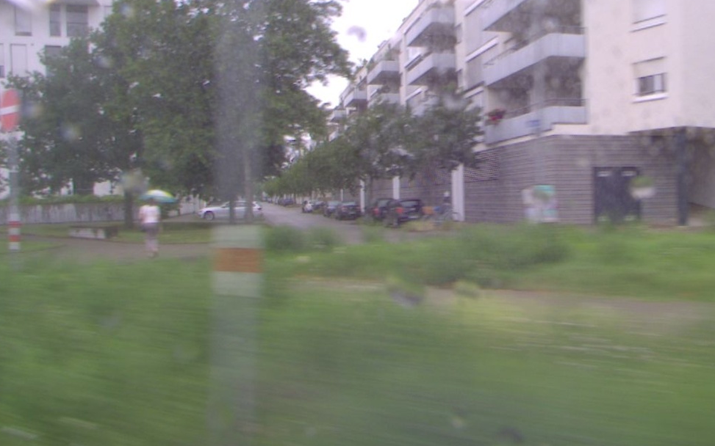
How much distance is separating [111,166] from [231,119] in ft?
24.0

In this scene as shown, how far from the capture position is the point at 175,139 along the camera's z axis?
36046 mm

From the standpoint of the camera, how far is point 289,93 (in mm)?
35954

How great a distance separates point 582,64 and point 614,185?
490 cm

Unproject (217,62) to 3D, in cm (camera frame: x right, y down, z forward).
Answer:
(-633, -716, 3483)

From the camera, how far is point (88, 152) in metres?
38.5

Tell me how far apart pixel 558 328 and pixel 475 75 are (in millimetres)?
38996

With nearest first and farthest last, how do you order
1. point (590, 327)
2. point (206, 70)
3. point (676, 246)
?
point (590, 327) → point (676, 246) → point (206, 70)

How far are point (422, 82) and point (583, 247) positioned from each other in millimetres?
39012

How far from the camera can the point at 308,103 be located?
36644 mm

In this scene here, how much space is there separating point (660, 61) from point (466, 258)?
19.3 metres

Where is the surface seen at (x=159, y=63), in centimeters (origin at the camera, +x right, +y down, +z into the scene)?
(-890, -711, 3513)

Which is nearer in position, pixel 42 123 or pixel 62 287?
pixel 62 287

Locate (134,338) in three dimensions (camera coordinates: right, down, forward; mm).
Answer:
(-1272, 649, 4477)

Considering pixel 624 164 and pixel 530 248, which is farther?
pixel 624 164

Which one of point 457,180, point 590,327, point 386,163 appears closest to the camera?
point 590,327

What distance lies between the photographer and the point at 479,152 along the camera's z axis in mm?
37311

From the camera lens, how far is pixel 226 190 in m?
39.3

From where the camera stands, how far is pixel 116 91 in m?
37.8

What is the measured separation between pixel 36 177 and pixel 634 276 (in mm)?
35533

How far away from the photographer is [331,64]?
37574 mm

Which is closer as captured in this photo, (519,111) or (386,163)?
(519,111)

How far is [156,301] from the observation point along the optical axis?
5053 mm
